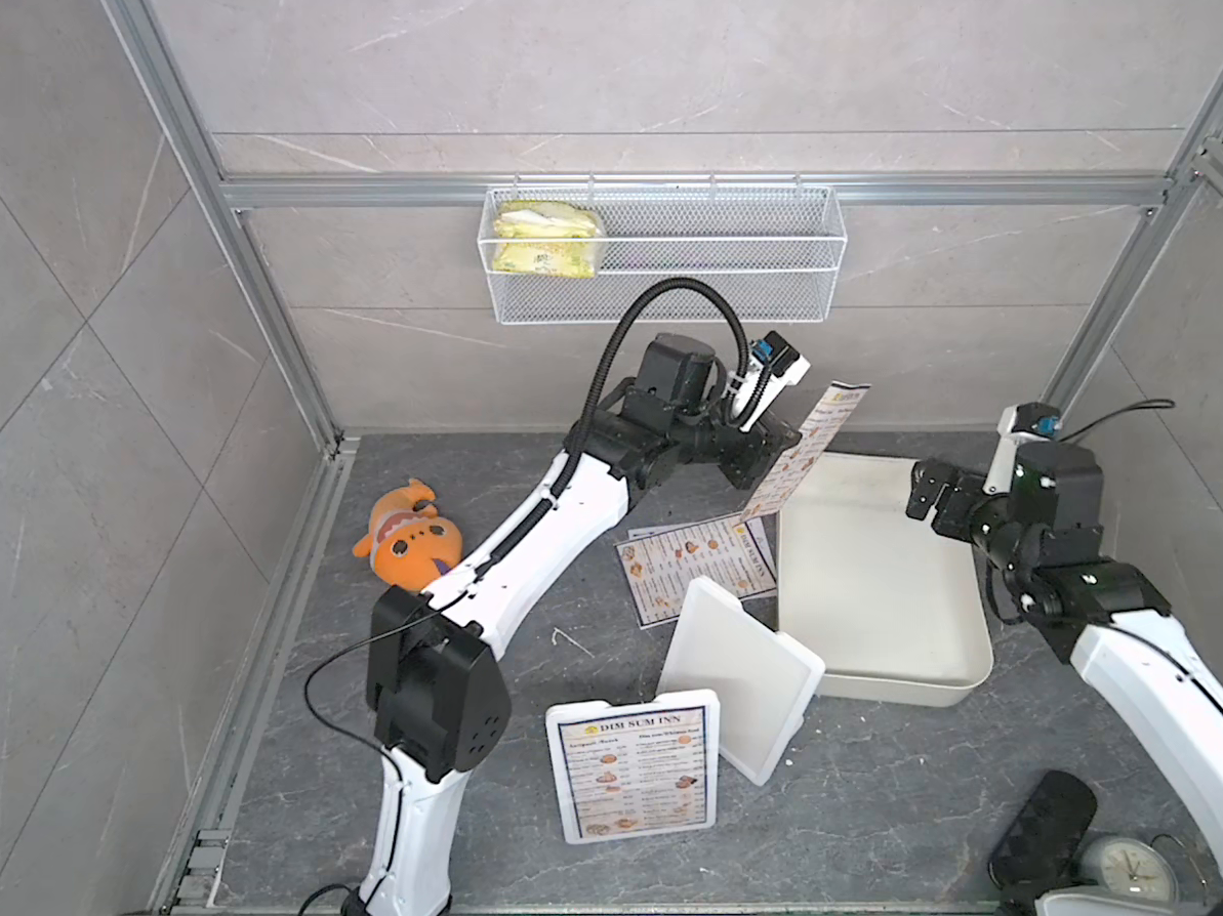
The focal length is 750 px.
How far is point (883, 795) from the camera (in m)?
0.866
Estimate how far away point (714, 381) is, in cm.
69.0
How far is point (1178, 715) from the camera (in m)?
0.477
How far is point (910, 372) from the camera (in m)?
1.181
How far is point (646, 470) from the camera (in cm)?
62.7
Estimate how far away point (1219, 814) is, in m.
0.451
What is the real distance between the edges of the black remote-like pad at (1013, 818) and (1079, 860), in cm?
7.3
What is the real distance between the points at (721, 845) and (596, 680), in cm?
24.6
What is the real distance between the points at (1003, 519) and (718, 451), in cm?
26.6
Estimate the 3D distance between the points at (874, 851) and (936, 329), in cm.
73.4
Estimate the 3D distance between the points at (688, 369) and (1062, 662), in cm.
38.1
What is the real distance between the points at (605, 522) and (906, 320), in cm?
71.9
